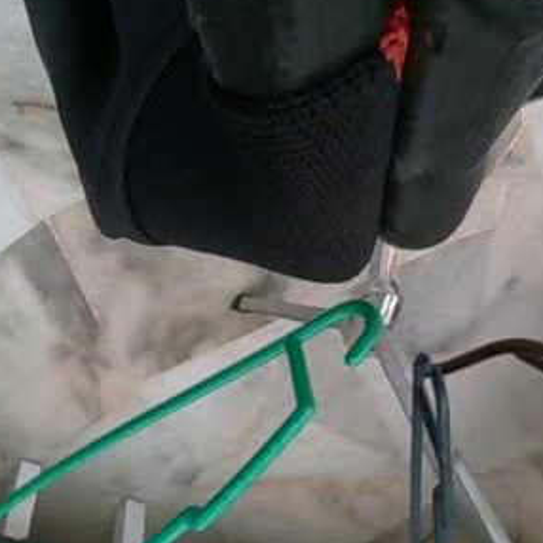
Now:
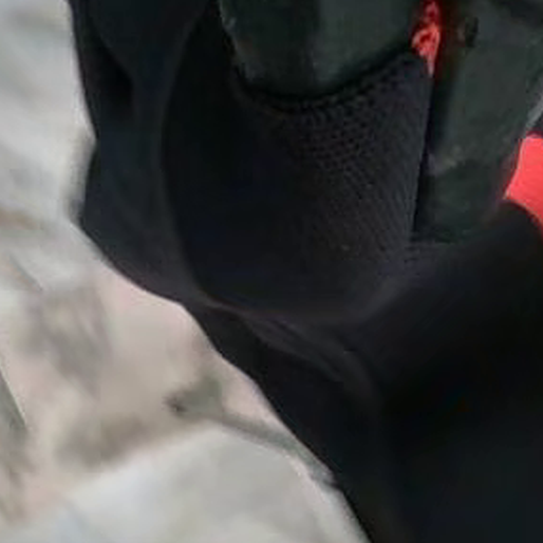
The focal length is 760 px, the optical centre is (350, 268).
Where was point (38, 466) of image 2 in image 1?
[113, 363]
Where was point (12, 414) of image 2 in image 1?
[84, 311]
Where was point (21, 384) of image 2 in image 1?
[89, 279]
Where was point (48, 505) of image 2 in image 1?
[124, 401]
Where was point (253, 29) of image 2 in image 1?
on the gripper
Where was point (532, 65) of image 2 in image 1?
on the gripper
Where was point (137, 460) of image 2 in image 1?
[204, 358]
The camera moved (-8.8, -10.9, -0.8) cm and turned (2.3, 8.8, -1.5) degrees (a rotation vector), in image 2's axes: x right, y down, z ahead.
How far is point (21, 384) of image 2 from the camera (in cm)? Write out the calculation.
Match in image 1: (89, 279)
Lens distortion: small
Corrected for the turn = (89, 279) rotated by (-2.3, -8.8, 1.5) degrees = (-51, 302)
Parallax in y = 302 - 384 = -82 px
Pixels from centre = 302 - 268 = 34 px
Depth = (focal length * move down - pixels from centre * move ahead) / parallax = (760 * (-10.9) - 34 * (-0.8)) / (-82) = (-8284 - (-27.2)) / (-82) = -8256.8 / (-82) = 100.7 cm
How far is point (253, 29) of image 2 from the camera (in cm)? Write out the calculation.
Match in image 1: it moves with the camera, so can't triangulate
Depth by eye ~ 6.0 cm
